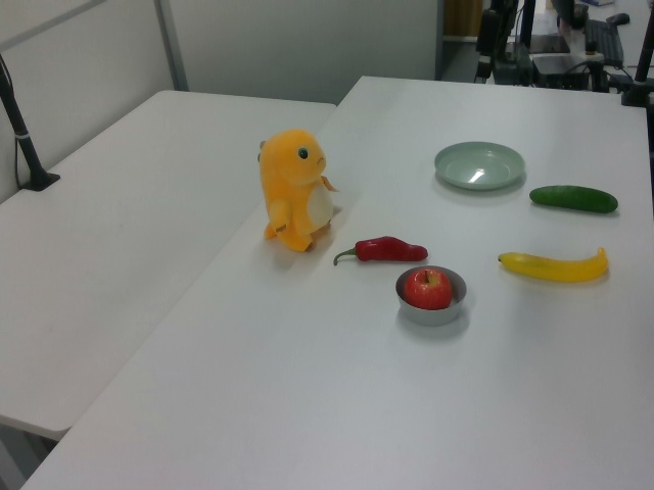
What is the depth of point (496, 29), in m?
0.906
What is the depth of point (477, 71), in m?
0.973
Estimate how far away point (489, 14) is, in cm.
90.3
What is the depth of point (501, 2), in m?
0.915
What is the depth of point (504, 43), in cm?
102.2
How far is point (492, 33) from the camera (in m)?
0.911
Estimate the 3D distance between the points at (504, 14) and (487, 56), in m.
0.064
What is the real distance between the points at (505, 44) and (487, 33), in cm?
12.4
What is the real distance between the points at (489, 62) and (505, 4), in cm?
8.5
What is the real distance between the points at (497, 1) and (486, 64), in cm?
9.1
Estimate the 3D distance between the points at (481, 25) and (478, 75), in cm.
8.5
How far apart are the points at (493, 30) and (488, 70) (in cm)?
7.1
